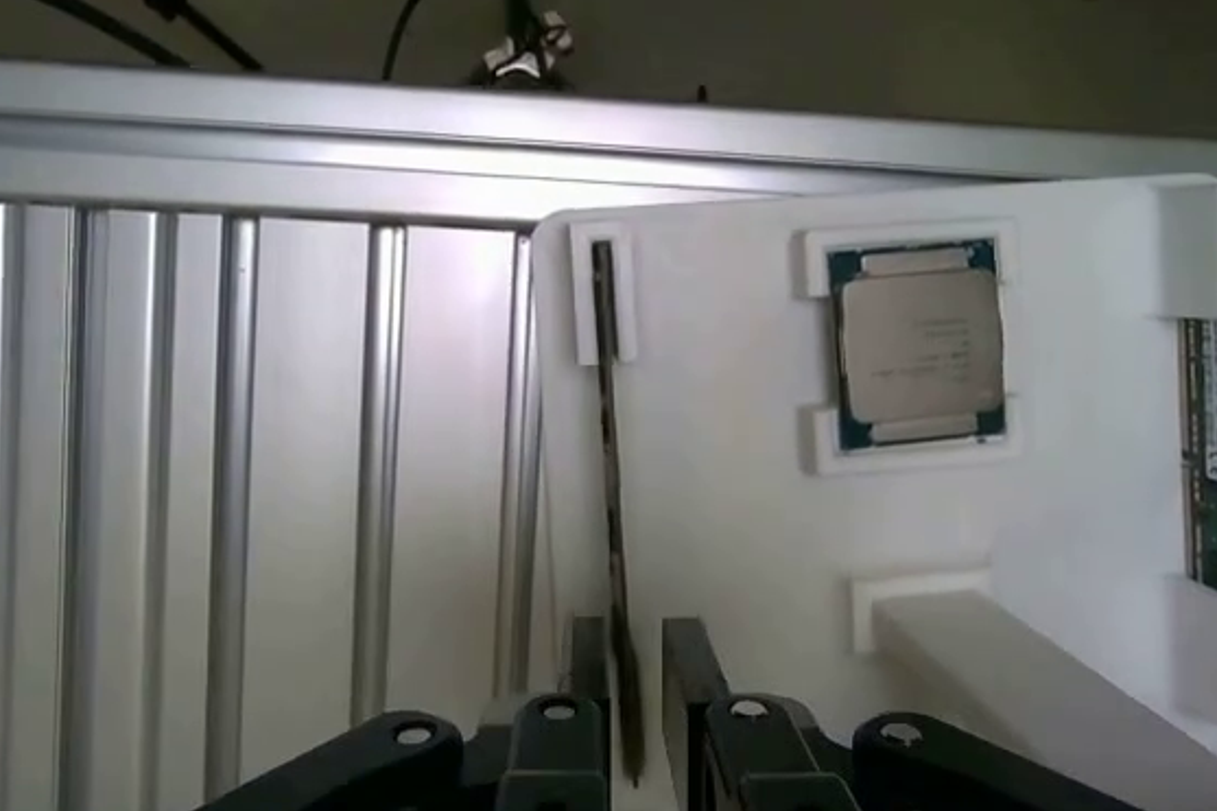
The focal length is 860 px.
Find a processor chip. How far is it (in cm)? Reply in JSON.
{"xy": [916, 307], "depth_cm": 22.2}
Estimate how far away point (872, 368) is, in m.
0.22
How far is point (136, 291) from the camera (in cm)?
23.1
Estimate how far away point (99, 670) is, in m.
0.23
